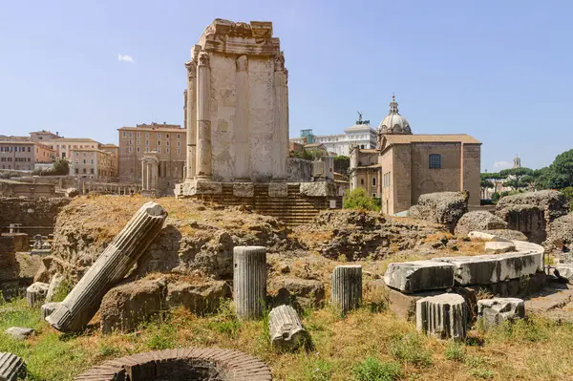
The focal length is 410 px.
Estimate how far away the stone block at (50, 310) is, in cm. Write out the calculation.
Endpoints: (42, 318), (60, 302)
Real size ≈ 36.9 cm
Size in the image = √((60 - 42)² + (318 - 302)²) = 24 px
Depth = focal length × real size / size in the image = 410 × 36.9 / 24 = 630.4 cm
